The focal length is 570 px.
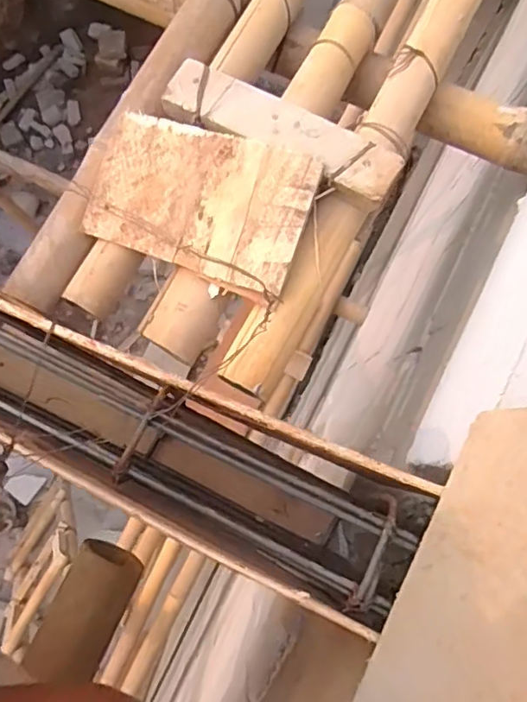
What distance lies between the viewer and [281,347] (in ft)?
1.882

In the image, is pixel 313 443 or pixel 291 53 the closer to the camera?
pixel 313 443

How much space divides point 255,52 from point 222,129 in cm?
15.5

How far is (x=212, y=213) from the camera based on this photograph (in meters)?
0.576

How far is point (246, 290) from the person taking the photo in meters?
0.570

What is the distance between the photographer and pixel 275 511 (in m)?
0.647

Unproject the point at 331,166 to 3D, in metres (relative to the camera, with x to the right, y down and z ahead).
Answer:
(0.068, -0.185, 0.561)

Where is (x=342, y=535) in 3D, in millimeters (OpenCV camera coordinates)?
(87, 205, 637)

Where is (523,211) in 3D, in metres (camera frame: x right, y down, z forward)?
(0.309, -0.166, 0.672)

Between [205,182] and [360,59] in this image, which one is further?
[360,59]

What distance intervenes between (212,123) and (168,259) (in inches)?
5.87

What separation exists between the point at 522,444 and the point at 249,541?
0.745 feet

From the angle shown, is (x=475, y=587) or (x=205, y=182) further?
(x=205, y=182)

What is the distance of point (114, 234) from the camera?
596mm

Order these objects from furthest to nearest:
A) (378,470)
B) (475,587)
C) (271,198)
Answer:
(271,198) → (378,470) → (475,587)

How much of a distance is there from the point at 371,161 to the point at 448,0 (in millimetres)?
248

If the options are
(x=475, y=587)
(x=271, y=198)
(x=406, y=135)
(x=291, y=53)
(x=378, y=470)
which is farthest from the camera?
(x=291, y=53)

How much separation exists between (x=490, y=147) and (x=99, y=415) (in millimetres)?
575

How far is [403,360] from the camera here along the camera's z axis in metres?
0.972

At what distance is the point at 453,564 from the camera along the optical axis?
361 mm

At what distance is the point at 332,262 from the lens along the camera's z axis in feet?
1.944

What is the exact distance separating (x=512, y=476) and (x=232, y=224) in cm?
35.3

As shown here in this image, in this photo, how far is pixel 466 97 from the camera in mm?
660
